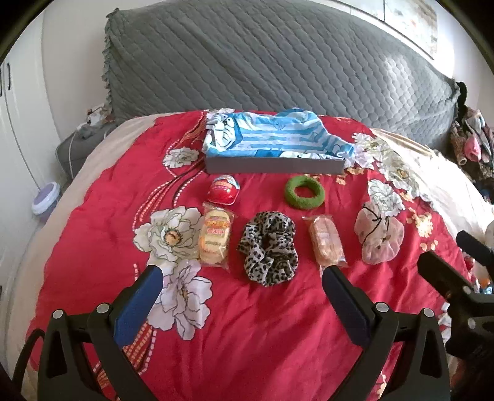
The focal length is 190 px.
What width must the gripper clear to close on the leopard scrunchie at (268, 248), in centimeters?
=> My estimate is 7.0 centimeters.
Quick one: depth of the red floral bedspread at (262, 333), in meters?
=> Somewhere near 0.182 meters.
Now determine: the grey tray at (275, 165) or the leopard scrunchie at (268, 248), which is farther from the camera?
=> The grey tray lies farther out.
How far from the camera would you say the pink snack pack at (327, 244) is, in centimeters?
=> About 23.9 centimeters.
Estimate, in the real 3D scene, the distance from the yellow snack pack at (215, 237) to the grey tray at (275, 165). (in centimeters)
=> My estimate is 20.4 centimeters.
